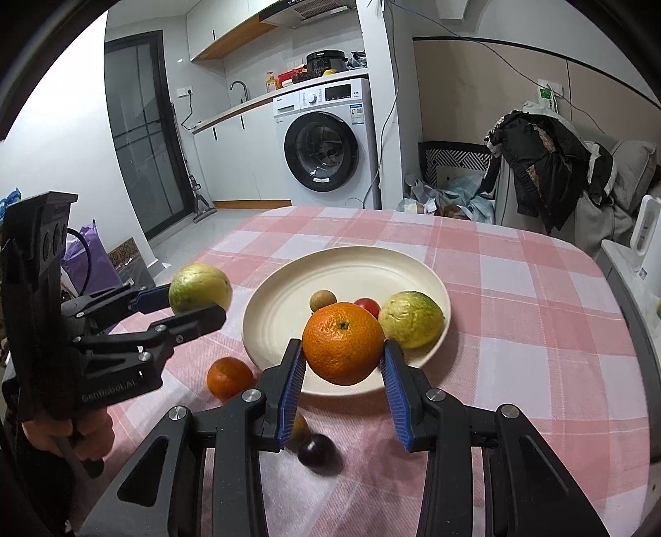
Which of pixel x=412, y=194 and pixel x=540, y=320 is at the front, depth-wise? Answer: pixel x=540, y=320
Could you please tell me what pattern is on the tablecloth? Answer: Pink and white checks
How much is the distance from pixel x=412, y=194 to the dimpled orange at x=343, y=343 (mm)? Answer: 1418 millimetres
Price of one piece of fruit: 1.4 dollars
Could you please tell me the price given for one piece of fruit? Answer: The price given is 1.4 dollars.
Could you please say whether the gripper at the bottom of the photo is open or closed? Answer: The gripper is partly open, with its fingertips on either side of an orange.
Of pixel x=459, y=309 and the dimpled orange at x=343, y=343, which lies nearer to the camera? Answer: the dimpled orange at x=343, y=343
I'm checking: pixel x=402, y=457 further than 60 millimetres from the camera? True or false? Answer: true
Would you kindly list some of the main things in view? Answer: Fruit, a plate, a table, grippers, a washing machine and a jacket
